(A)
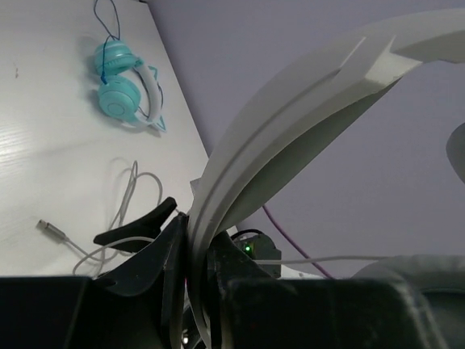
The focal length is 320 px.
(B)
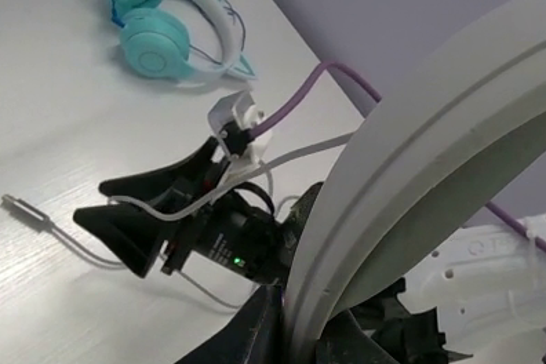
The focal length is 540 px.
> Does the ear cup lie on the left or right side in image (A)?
Left
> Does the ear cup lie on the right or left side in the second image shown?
Left
